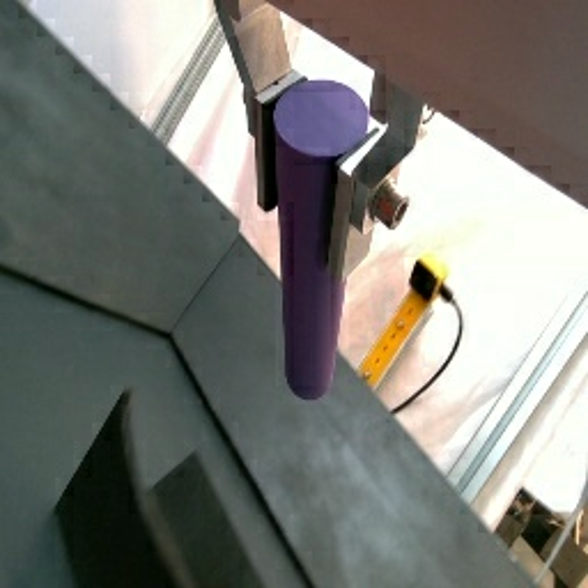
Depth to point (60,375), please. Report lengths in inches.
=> 12.2
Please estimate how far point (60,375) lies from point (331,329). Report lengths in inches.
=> 10.3
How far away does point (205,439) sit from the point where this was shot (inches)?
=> 16.5
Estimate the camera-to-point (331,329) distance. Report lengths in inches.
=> 6.9
